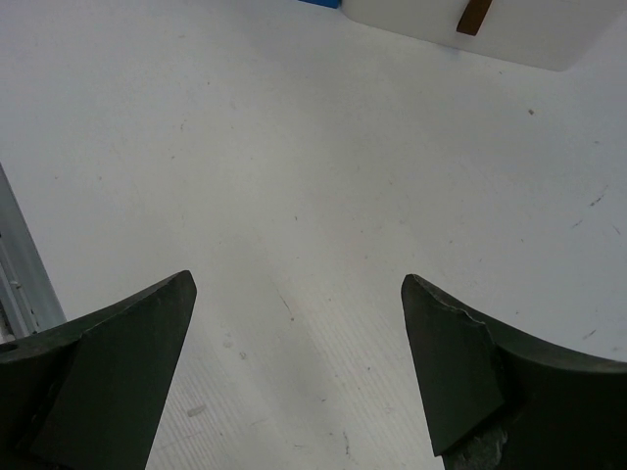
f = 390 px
[request] Do I correct left or right to get aligned with the brown handle? Answer in a sentence.
[reply] To bring the tool in line with the brown handle, nudge it right.
[request] what depth is the brown handle at
[metres] Answer in a sentence.
[reply] Relative to the camera, the brown handle sits at a depth of 0.386 m.
